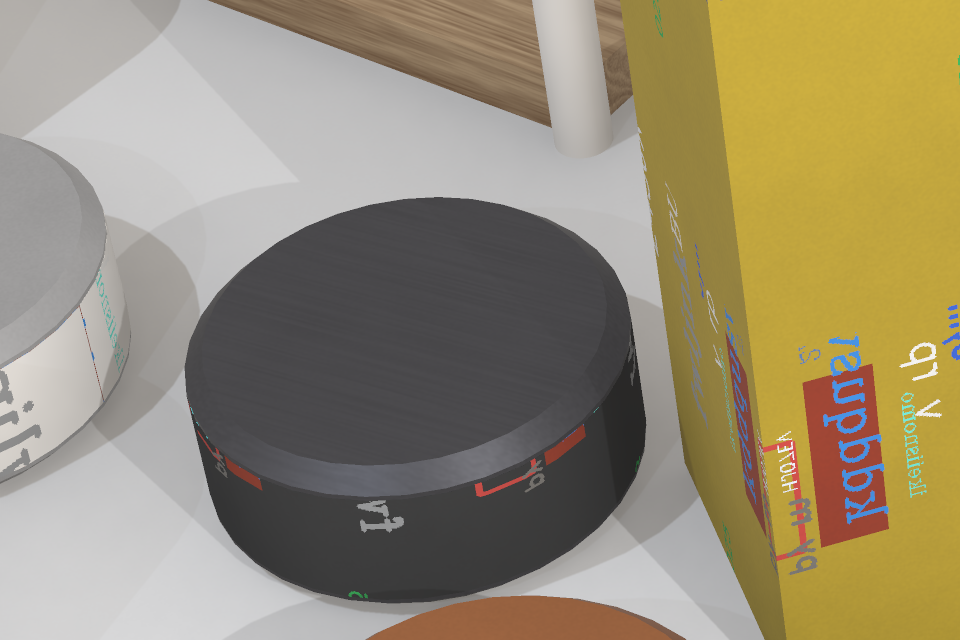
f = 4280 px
What depth does the camera see the can @ (x=417, y=400) at? [cm]
Roughly 78.7 centimeters.
What is the depth value of point (x=526, y=461)? [cm]
About 77.8 centimeters from the camera.
Camera distance of point (x=942, y=627)? [cm]
It's 76.0 centimeters away.
Give the depth of point (x=254, y=357) relative to the camera. [cm]
Roughly 80.3 centimeters from the viewpoint.
What distance is point (x=550, y=104) from the camera at? [cm]
It's 88.8 centimeters away.
distance point (x=397, y=294) and the can @ (x=417, y=400)
[cm]
Best guess: 3.1 centimeters.
Find out if point (x=453, y=344) is farther than 200 centimeters from the camera
No
